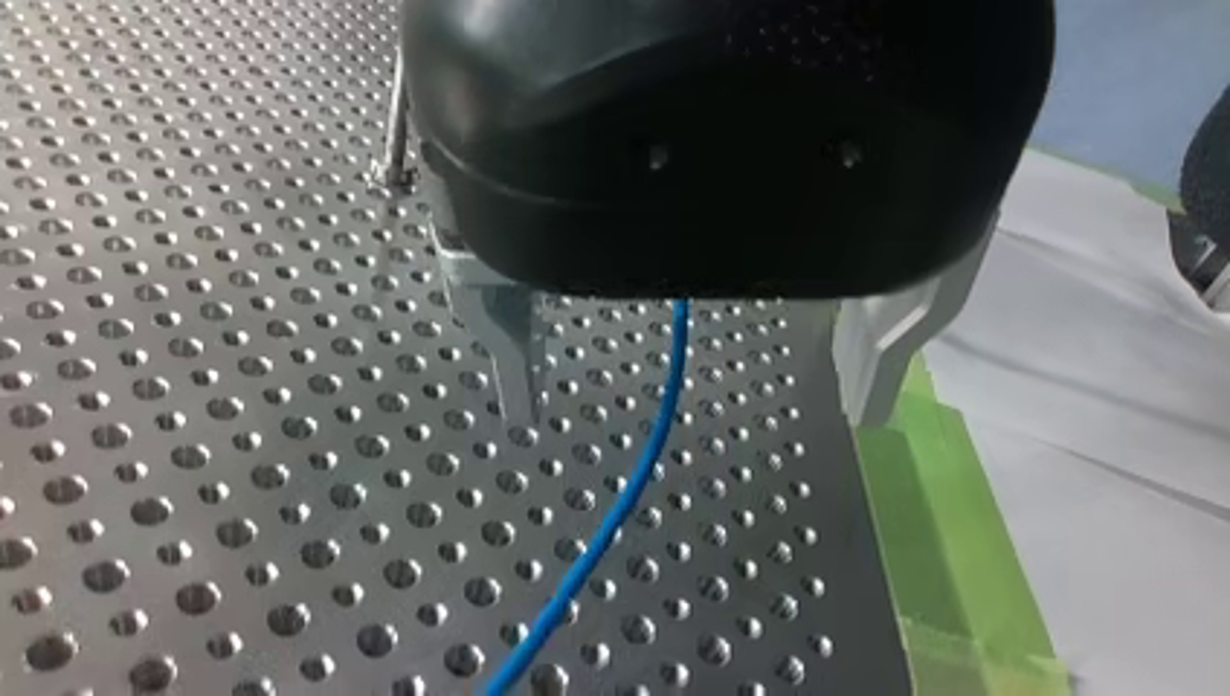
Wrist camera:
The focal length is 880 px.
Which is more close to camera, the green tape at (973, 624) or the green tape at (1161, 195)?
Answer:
the green tape at (973, 624)
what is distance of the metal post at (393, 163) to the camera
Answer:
36.1 cm
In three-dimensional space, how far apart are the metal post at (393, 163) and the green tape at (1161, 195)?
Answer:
65.2 cm
